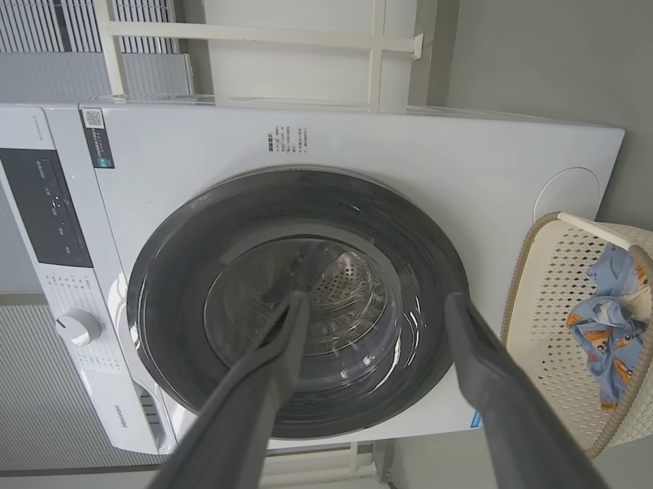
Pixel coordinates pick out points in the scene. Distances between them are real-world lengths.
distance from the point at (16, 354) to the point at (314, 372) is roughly 1412 mm
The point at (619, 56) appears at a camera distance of 440 mm.
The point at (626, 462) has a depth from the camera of 433 mm.
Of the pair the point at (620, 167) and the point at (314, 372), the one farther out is the point at (314, 372).
